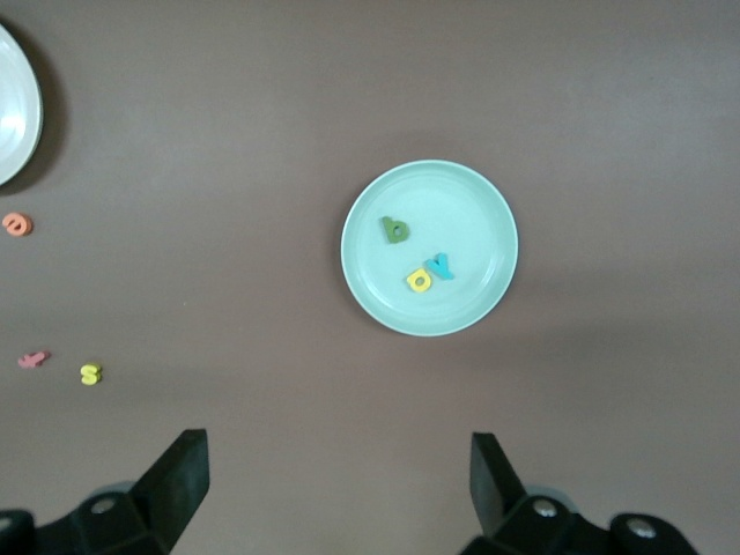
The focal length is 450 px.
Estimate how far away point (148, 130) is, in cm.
49.8
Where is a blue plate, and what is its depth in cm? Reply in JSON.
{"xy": [430, 243], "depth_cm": 52.0}
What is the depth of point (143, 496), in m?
0.113
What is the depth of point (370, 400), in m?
0.561
